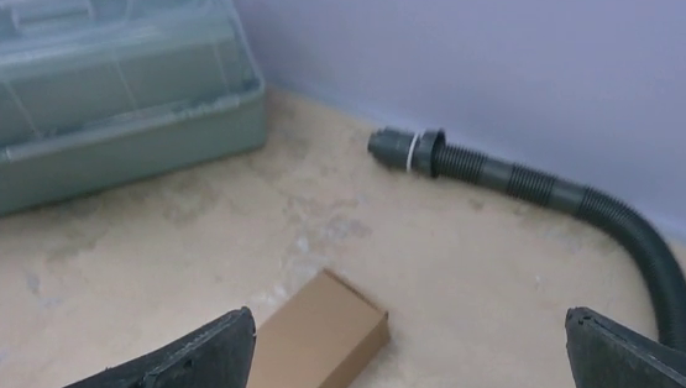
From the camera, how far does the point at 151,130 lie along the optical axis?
2.325 feet

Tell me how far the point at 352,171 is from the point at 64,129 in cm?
35.6

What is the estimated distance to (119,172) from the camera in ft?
2.48

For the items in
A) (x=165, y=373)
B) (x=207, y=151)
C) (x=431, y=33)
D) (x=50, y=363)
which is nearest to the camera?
(x=165, y=373)

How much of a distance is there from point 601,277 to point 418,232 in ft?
0.78

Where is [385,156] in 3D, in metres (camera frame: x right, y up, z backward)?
(0.061, 0.052, -0.749)

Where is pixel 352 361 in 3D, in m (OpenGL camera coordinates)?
(0.011, -0.172, -0.551)

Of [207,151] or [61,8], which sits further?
[207,151]

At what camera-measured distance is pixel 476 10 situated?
0.66m

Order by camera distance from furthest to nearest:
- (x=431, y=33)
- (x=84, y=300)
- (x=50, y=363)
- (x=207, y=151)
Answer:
1. (x=207, y=151)
2. (x=431, y=33)
3. (x=84, y=300)
4. (x=50, y=363)

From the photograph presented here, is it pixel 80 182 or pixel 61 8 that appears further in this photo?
pixel 80 182

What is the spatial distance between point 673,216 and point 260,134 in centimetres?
58.6

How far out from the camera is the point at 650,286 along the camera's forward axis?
1.945ft

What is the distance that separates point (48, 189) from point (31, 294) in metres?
0.14

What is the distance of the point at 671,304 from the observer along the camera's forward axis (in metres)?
0.56

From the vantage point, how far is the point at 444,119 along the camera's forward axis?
796 millimetres

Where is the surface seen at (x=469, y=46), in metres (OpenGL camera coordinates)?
(0.166, 0.194, -0.693)

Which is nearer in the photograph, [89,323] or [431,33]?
[89,323]

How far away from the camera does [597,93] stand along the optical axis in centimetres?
62.9

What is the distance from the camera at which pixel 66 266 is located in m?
0.70

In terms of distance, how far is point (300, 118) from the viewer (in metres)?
0.86

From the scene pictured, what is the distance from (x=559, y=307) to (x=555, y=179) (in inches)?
6.78

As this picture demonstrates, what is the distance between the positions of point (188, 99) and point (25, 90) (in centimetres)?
16.8
